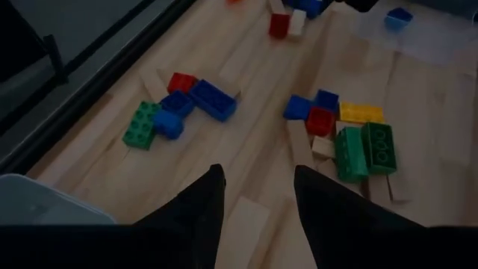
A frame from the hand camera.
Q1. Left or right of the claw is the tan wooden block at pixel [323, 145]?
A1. Pretty sure it's right.

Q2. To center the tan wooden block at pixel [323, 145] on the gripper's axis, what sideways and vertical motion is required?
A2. You'd move 10.0 centimetres right and 6.6 centimetres down.

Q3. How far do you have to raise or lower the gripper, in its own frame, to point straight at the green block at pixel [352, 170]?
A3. You'd move 7.5 centimetres down.

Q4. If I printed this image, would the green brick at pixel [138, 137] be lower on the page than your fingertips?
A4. No.

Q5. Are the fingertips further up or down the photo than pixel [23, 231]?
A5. The fingertips are further up in the photo.

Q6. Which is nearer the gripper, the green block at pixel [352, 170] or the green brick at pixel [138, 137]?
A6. closer: the green block

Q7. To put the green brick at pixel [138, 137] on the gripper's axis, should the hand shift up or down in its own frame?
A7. You'd move down.

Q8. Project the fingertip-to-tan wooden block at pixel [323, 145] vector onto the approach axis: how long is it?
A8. Something like 20.6 centimetres.

